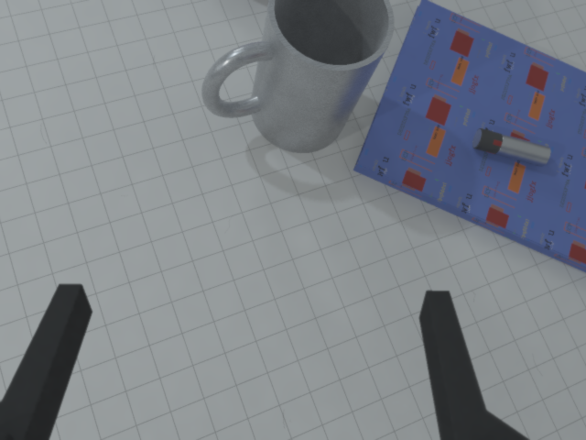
Query: The spot at column 31, row 291 or the book at pixel column 537, row 102: which one is farther away from the camera?
Result: book at pixel column 537, row 102
Query: Find the distance between the battery at pixel column 511, row 148 and the camera. I need it in inches. Number only.
Result: 15.1
Query: Determine whether the mug at pixel column 298, row 83 or the spot at column 519, row 204 is closer to the camera.
Result: mug at pixel column 298, row 83
Query: Tell me how far into the scene the spot at column 466, row 82 sits, measured from the camera. I need it in inches. Number only.
Result: 16.1
Query: i need the depth for the spot at column 167, row 196
I need it in inches. Number only.
Result: 14.1
Query: what depth is the spot at column 309, row 73 at
I need it in inches. Number only.
Result: 11.5
